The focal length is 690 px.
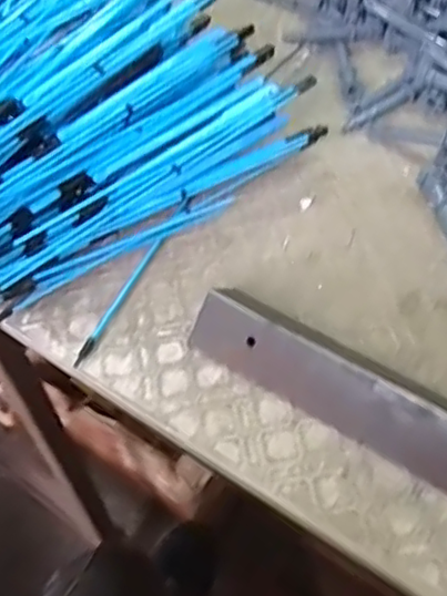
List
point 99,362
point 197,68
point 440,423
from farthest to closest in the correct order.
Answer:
1. point 197,68
2. point 99,362
3. point 440,423

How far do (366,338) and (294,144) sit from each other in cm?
15.4

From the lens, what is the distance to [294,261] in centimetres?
45.7

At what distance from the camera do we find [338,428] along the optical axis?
0.385 m

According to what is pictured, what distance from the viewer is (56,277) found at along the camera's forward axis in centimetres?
44.6

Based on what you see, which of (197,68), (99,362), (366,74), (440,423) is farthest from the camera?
(366,74)

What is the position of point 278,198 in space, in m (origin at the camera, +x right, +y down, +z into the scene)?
(0.040, -0.071, 0.491)

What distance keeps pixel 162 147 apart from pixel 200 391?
0.166m

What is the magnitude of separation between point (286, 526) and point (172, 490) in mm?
198

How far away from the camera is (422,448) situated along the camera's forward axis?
36.3 cm

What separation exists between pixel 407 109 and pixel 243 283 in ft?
0.702

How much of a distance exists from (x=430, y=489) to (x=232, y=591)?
2.534 ft

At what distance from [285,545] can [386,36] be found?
2.466 feet

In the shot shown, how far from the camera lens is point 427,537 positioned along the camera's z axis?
0.347 m

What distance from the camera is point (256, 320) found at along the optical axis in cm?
40.0

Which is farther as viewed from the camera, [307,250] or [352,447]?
[307,250]

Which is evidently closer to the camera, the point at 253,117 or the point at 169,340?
the point at 169,340

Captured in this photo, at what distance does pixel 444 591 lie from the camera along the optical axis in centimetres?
33.5

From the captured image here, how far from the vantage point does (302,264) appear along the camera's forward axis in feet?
1.496

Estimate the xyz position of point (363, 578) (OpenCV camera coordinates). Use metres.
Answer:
(0.193, 0.380, 1.002)

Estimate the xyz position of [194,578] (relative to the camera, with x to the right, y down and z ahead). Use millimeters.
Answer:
(-34, 345, 925)

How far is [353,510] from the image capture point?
1.177 ft

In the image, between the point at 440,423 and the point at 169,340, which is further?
the point at 169,340
